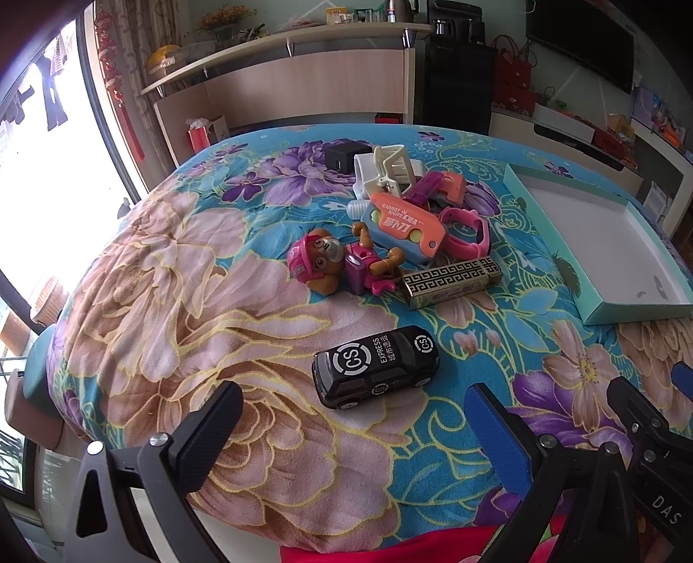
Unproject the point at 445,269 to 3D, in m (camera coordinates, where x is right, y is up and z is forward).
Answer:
(0.067, 0.026, 0.180)

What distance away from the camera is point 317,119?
54.19 inches

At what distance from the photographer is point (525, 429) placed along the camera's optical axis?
6.9 centimetres

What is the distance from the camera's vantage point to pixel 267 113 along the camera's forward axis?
48.18 inches

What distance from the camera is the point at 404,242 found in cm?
19.5

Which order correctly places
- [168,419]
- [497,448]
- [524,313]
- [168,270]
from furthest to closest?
[168,270], [524,313], [168,419], [497,448]

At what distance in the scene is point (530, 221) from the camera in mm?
233

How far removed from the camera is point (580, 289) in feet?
0.51

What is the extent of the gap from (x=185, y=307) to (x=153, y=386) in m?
0.07

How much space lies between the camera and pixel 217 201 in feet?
0.92

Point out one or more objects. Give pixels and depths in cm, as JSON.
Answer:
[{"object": "white clip", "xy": [388, 169], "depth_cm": 21.3}, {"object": "orange carrot-knife toy", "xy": [403, 228], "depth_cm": 19.4}, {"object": "black toy car", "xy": [376, 366], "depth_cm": 12.7}, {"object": "black adapter", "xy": [344, 155], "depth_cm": 28.5}, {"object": "gold patterned box", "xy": [453, 283], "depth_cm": 17.1}, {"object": "pink watch", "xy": [470, 232], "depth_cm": 22.6}]

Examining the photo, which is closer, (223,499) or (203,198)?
(223,499)

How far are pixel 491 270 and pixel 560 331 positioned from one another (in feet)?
0.24

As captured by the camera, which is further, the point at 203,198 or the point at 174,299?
the point at 203,198

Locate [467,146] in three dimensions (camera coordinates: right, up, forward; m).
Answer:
(0.189, 0.259, 0.348)

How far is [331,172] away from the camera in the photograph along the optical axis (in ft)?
1.01

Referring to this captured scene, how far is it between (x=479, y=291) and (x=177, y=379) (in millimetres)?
230

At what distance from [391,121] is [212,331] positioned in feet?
4.95
